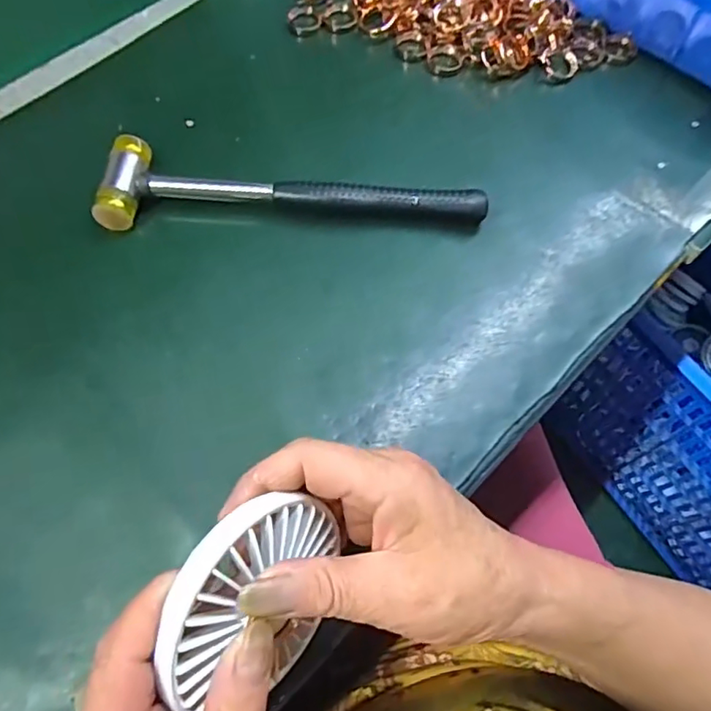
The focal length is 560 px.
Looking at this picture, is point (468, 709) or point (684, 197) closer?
point (468, 709)

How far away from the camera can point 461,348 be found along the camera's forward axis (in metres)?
0.33

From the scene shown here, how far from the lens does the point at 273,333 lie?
1.085 ft

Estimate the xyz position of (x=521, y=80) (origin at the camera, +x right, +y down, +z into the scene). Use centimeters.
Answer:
(12.3, -20.5, 41.3)

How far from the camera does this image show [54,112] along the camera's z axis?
0.40m

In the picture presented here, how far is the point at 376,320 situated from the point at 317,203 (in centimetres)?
8.2

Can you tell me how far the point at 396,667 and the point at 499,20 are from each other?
0.47 metres

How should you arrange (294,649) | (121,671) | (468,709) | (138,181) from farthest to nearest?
1. (138,181)
2. (468,709)
3. (294,649)
4. (121,671)

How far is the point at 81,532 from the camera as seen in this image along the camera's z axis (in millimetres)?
274

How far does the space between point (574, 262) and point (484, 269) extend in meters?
0.06

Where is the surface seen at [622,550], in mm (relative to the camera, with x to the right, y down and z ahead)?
(475, 348, 990)

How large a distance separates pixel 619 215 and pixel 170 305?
0.29 meters

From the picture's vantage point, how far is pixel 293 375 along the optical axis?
0.32 m

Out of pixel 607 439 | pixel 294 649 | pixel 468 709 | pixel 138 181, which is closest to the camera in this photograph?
pixel 294 649

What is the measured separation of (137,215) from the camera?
0.36 metres

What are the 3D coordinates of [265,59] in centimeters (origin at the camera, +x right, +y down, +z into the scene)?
(-6.8, -22.5, 42.2)

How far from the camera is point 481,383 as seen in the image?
0.32m

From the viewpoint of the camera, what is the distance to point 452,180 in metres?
0.39

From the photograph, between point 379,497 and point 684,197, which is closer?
point 379,497

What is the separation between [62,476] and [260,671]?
162mm

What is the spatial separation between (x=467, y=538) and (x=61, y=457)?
218 mm

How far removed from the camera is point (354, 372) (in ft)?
1.04
